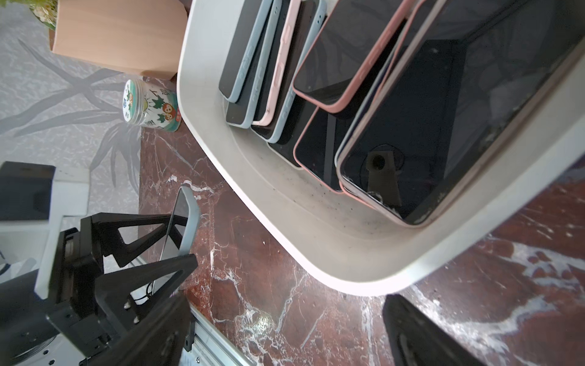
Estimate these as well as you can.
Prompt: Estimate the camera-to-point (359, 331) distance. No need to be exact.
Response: 215 mm

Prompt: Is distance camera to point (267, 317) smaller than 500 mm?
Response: yes

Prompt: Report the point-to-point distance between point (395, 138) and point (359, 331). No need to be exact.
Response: 186 mm

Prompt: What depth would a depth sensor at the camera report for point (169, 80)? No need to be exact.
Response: 482 mm

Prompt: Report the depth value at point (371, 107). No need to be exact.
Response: 160 mm

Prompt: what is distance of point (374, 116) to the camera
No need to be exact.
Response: 159 mm

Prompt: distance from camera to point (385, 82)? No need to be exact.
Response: 155 mm

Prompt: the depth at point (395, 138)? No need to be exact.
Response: 154 mm

